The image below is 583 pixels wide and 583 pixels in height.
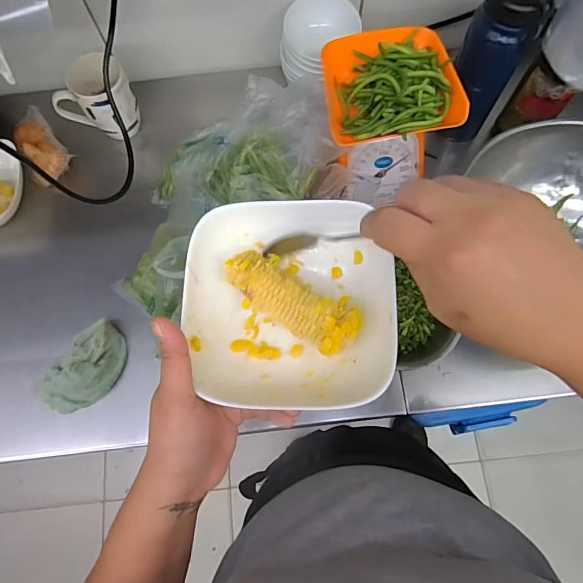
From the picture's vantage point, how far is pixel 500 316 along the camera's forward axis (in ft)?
0.637

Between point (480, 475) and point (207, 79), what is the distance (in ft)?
4.449

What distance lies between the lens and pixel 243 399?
28.2cm

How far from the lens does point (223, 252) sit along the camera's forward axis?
321 mm

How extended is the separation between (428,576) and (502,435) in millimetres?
1239

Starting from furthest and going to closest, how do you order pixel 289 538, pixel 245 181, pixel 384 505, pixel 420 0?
pixel 420 0 → pixel 245 181 → pixel 384 505 → pixel 289 538

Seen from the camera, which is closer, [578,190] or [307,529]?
[307,529]

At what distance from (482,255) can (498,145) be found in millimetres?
433

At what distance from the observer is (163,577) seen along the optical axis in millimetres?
281

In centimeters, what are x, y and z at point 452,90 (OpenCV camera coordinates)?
(19.0, -23.5, 49.1)

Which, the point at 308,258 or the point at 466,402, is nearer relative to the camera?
the point at 308,258

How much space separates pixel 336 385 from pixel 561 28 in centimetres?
50.8

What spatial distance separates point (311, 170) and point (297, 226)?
0.818 feet

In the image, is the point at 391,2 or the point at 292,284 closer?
the point at 292,284

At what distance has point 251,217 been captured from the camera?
323 millimetres

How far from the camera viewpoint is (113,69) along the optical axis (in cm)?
57.9

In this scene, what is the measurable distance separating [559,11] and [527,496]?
1287 millimetres

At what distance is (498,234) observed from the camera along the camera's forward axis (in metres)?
0.188

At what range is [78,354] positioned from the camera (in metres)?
0.537

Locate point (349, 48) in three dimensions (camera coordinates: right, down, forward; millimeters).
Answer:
(71, -295, 510)

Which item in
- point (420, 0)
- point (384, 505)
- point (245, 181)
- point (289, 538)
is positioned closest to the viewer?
point (289, 538)

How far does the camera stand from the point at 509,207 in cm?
19.4

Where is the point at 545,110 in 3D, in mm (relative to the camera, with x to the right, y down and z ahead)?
(353, -251, 578)
